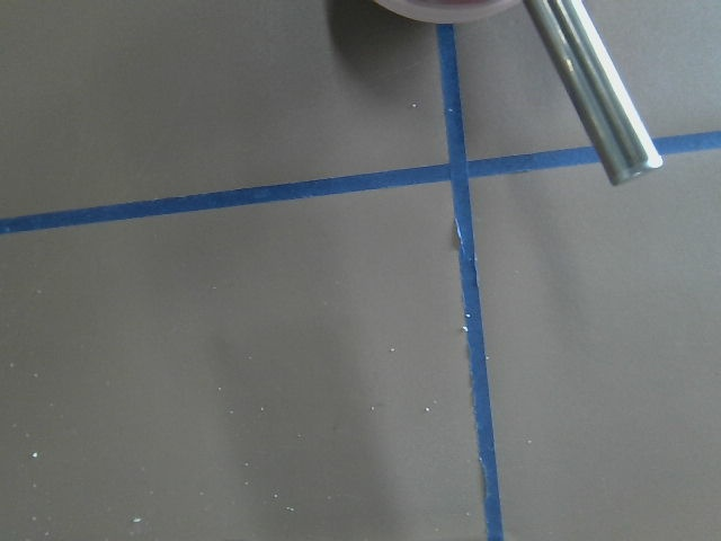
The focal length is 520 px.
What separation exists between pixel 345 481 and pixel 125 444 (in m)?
0.146

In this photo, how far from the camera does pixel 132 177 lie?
32.6 centimetres

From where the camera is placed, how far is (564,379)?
318 mm

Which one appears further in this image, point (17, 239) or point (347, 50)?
point (17, 239)

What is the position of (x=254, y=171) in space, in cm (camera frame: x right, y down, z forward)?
(-6.6, -6.0, 32.0)

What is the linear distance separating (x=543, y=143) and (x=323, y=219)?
0.138 m

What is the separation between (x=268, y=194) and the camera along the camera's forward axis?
321mm

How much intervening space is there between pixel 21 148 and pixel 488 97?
0.957 ft

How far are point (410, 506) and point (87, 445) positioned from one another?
0.705 feet

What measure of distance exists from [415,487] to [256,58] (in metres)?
0.284

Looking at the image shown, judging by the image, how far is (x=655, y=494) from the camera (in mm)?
320

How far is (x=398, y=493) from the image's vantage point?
13.03 inches

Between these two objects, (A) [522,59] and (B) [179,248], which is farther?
(B) [179,248]

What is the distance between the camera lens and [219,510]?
0.340m

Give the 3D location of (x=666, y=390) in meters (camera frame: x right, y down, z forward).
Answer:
(0.184, 0.074, 0.315)

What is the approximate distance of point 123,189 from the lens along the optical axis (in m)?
0.327

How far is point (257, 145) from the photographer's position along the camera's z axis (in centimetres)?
31.9

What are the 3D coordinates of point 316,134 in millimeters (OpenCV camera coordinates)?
(-28, -81, 316)

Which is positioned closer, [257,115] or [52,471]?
[257,115]

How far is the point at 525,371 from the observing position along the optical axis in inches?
12.57

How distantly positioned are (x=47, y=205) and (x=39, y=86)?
0.074 m
